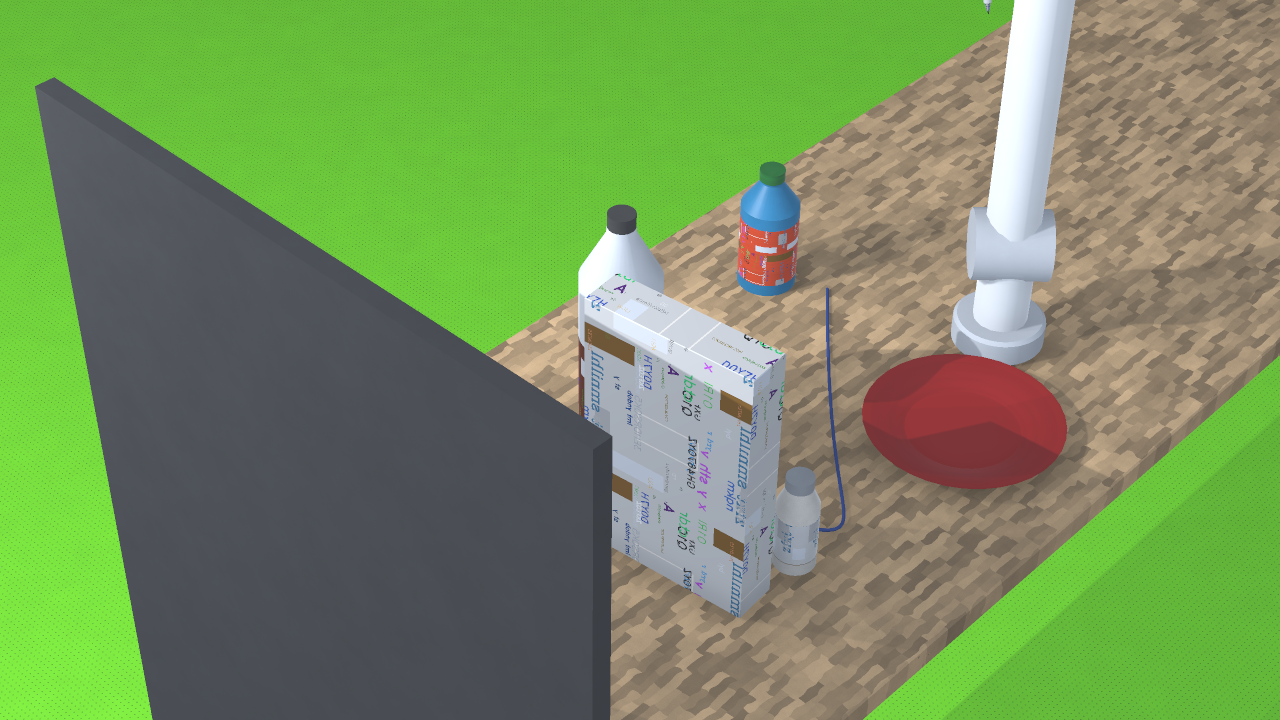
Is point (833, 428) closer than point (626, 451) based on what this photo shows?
No

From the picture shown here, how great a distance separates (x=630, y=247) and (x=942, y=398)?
45.6 centimetres

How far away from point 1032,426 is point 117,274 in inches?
40.53

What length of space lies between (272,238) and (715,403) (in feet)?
1.70

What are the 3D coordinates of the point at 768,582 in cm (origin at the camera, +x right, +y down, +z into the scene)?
(13.0, 22.5, 229.5)

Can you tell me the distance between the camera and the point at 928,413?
98.88 inches

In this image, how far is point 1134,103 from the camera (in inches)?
118.19

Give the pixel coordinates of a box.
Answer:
[686,439]

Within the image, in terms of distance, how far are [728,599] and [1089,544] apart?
4.991ft

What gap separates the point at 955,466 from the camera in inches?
96.28

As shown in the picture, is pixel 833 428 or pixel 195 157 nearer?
pixel 833 428

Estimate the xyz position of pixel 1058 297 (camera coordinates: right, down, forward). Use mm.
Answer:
(495, -74, 2681)

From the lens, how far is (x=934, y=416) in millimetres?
2508

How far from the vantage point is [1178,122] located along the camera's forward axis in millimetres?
2969

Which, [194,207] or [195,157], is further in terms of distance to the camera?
[195,157]

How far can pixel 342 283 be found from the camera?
5.686 feet

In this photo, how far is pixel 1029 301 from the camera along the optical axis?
257.1 centimetres

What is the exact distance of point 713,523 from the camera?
7.283 ft
